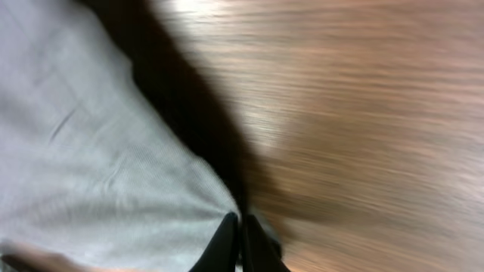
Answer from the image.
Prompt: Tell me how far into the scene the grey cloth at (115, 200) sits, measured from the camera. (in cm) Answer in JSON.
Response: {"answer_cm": 13.9}

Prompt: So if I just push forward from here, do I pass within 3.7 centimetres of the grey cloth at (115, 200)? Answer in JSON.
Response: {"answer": false}

